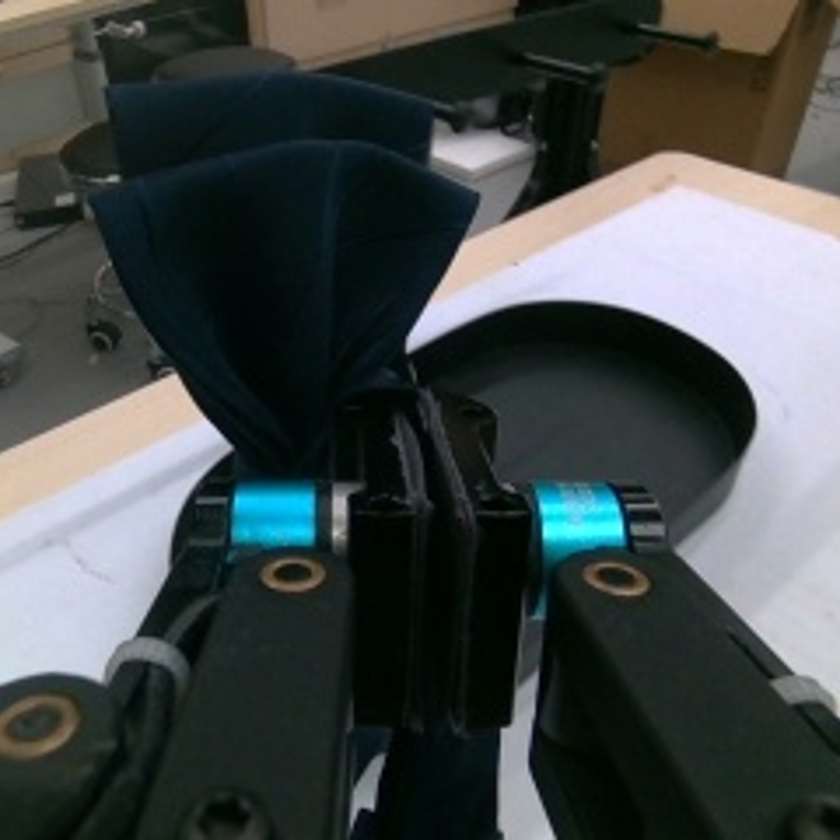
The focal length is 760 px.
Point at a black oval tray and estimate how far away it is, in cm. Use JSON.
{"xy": [645, 411], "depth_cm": 39.7}
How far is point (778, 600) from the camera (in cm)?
30.5
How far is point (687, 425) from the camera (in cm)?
38.8
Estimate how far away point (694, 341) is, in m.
0.392
